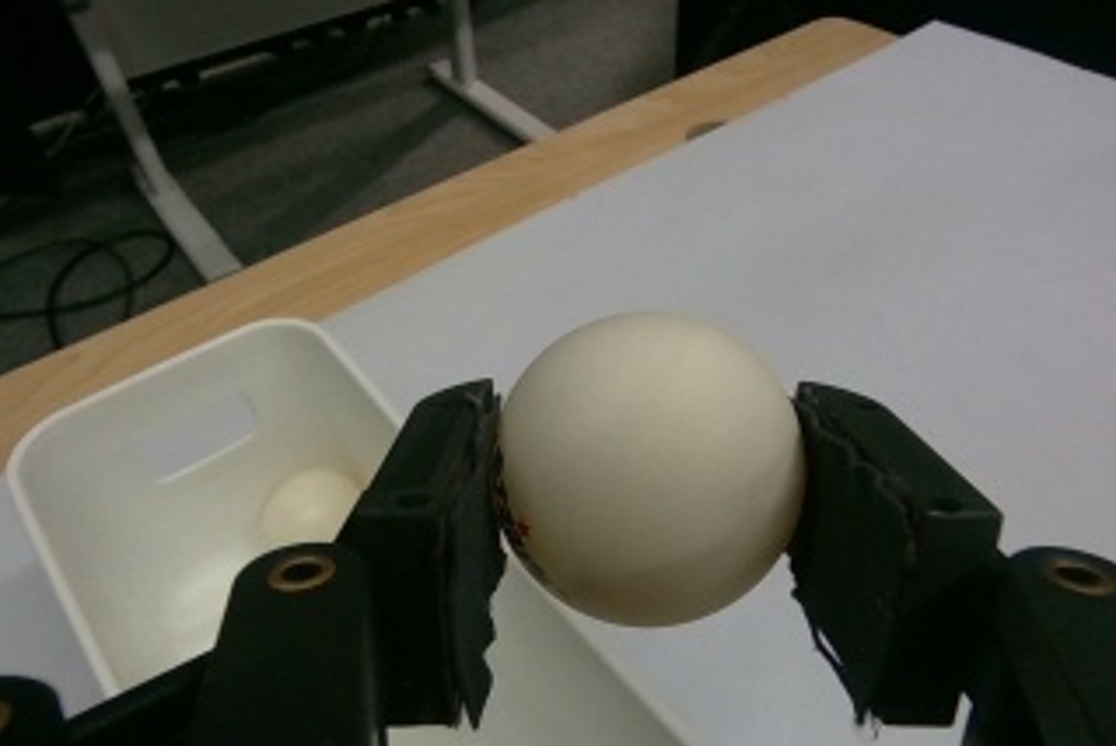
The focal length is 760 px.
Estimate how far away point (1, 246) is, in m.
1.500
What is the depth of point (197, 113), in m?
1.817
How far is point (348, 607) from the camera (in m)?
0.066
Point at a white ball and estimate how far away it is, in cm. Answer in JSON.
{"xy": [652, 457], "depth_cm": 8.9}
